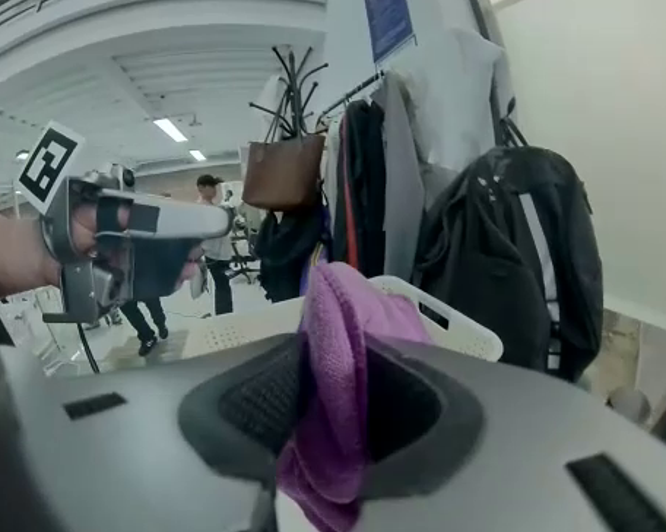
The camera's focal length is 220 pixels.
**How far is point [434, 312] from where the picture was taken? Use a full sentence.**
The distance from the camera to point [434, 312] is 0.344 m.

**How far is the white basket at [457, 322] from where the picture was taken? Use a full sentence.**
The distance from the camera to the white basket at [457, 322] is 0.280 m.

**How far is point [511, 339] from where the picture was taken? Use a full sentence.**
The distance from the camera to point [511, 339] is 0.322 m.

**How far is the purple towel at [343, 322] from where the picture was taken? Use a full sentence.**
The distance from the camera to the purple towel at [343, 322] is 0.106 m.

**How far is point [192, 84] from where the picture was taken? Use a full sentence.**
The distance from the camera to point [192, 84] is 1.766 m.

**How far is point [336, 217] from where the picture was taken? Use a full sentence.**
The distance from the camera to point [336, 217] is 0.717 m.

